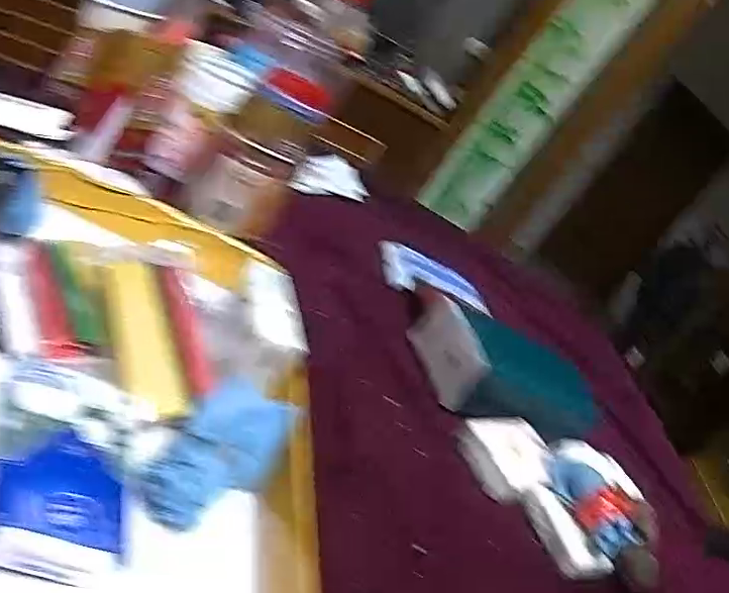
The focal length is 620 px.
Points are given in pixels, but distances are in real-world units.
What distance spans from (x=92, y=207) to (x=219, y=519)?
213 mm

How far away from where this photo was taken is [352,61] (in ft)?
4.42

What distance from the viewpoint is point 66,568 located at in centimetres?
16.8

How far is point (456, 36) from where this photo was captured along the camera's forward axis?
143.7 cm

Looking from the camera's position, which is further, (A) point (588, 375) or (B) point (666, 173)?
(B) point (666, 173)

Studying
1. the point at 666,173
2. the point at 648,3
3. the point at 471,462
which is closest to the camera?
the point at 471,462

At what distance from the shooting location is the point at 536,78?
1471 mm

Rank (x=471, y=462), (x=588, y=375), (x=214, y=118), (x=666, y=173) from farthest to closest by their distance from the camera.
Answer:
1. (x=666, y=173)
2. (x=588, y=375)
3. (x=214, y=118)
4. (x=471, y=462)

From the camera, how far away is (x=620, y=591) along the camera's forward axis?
0.38m

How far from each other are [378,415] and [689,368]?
11.651 feet

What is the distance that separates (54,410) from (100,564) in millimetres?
59

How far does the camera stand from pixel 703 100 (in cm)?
419.2

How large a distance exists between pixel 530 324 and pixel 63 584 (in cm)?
66.4

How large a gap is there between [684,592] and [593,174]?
15.662 feet

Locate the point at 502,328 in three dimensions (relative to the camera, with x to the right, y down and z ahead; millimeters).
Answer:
(111, 24, 494)

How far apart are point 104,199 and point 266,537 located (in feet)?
0.75

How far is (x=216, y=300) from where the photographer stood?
37.7 cm

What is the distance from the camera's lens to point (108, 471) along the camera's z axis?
19.8 centimetres

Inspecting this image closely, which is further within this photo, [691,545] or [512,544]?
[691,545]

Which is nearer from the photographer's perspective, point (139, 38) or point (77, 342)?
point (77, 342)

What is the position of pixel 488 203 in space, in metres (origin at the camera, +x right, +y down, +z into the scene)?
(0.323, -0.258, 1.634)

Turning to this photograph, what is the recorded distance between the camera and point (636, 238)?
4891 millimetres

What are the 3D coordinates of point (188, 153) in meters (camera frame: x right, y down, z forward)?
(-0.147, -0.129, 0.511)
